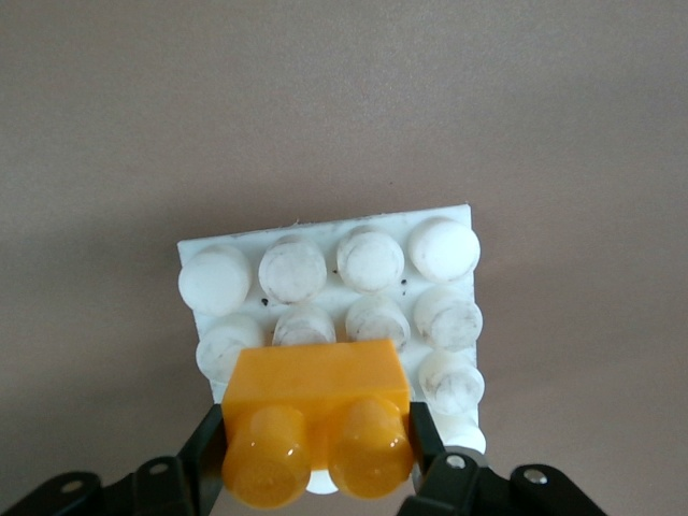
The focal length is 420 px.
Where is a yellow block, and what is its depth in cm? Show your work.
Position in the image: (306, 407)
Edges: (225, 430), (407, 419)
Size in the image = √((407 - 225)² + (430 - 419)²) = 182 px
Actual size ≈ 6.0 cm
Distance from the camera = focal length × actual size / size in the image = 420 × 6.0 / 182 = 13.8 cm
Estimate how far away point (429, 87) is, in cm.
16.8
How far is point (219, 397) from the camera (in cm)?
18.4
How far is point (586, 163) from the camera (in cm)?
18.2
